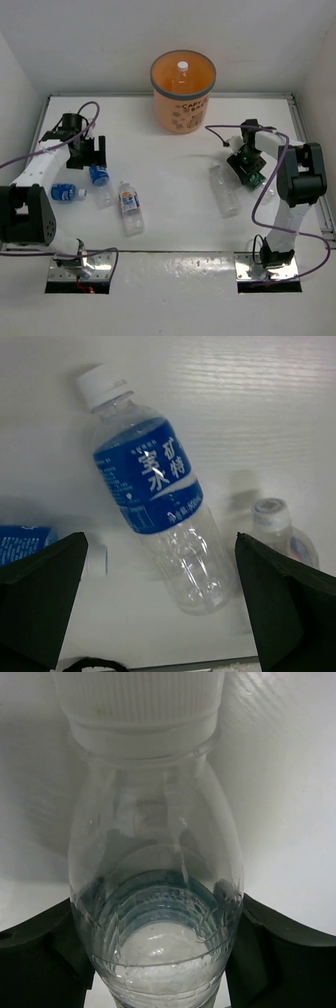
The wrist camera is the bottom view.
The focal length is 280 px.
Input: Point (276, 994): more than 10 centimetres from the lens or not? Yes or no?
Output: no
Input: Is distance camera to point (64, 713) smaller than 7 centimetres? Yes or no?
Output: no
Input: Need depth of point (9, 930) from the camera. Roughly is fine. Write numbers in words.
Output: eight centimetres
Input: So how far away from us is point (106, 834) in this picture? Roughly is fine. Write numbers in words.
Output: twelve centimetres
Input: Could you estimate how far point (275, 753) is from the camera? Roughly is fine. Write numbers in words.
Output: ten centimetres
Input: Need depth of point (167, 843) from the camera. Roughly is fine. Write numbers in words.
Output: thirteen centimetres
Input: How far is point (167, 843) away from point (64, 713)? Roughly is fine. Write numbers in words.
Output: seven centimetres
